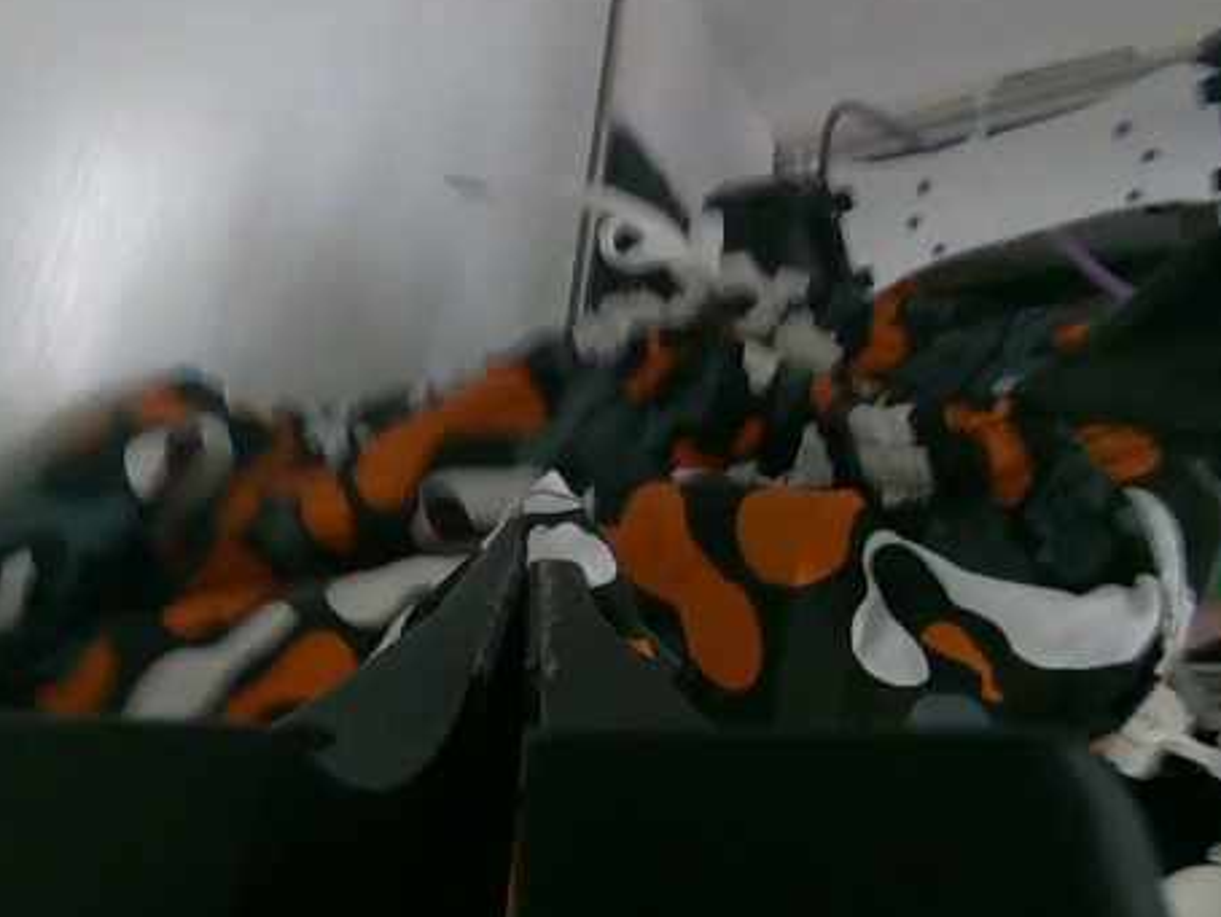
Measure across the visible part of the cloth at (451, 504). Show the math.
Real size ≈ 30.2 cm
Opposite edges: (4, 497), (1206, 516)
Size in pixels = √((1206 − 4)² + (516 − 497)²) = 1202 px
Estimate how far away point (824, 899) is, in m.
0.030
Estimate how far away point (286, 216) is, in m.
0.424
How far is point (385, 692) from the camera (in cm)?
8.6
